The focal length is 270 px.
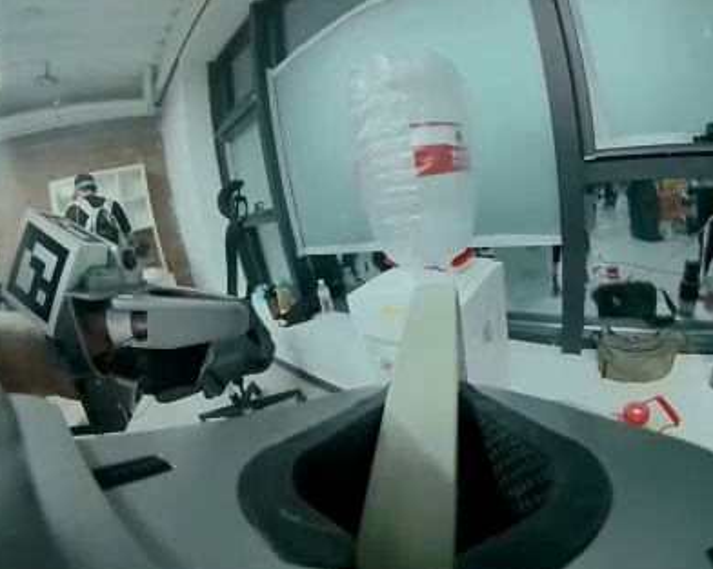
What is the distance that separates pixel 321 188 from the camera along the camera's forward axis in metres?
1.576

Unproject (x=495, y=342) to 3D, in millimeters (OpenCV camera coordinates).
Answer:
(334, 152, 614)

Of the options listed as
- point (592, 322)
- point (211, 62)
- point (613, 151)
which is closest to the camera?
point (613, 151)

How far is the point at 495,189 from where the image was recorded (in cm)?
88.3

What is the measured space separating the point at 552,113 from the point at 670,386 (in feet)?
3.132

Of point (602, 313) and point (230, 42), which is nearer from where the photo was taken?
point (602, 313)

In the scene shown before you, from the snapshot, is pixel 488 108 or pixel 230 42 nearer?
pixel 488 108

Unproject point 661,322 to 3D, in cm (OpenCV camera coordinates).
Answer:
(116.7, 20.3, 66.7)

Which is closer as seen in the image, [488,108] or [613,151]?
[613,151]

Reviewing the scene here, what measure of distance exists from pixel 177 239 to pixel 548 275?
3.609m

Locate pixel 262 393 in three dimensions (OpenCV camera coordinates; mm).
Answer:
(-623, 707, 1794)

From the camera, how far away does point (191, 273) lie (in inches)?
126.76

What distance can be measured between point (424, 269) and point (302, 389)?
4.690 ft

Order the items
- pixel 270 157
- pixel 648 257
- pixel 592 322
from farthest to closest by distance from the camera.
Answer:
pixel 270 157 > pixel 592 322 > pixel 648 257

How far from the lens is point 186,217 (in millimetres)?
2688

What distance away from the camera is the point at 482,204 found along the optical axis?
94.4 centimetres

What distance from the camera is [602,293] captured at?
83.9 centimetres

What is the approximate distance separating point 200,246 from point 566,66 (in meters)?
2.930

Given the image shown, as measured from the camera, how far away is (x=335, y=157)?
4.612 feet

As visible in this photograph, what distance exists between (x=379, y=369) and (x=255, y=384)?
4.414ft

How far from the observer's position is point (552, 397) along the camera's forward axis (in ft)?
2.273

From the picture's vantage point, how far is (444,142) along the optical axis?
0.454 metres

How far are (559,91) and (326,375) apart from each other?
171.1 centimetres
